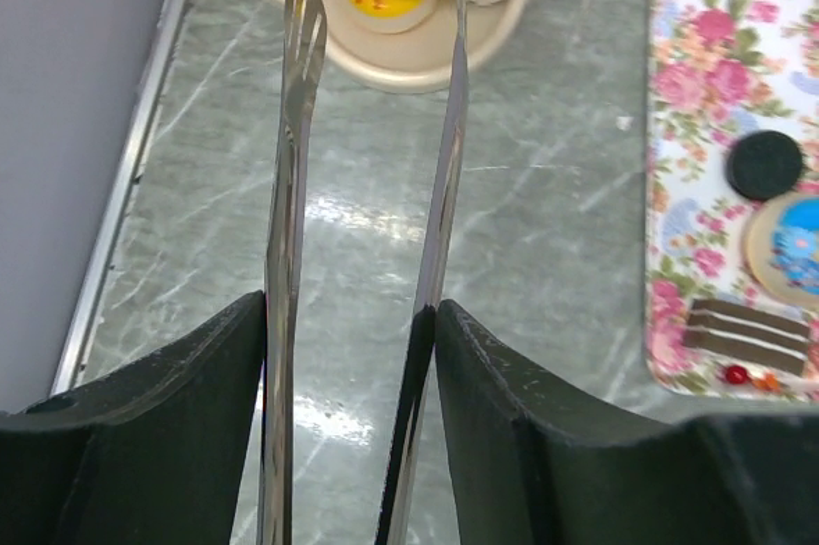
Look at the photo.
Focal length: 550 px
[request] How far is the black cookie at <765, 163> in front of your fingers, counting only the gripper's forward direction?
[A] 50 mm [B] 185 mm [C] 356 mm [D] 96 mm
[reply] B
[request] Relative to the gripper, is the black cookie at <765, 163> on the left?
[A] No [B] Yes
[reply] A
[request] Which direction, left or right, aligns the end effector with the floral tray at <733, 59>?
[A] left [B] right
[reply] B
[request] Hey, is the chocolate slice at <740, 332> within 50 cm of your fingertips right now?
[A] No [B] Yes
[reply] B
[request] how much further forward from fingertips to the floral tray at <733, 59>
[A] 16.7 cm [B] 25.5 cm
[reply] B
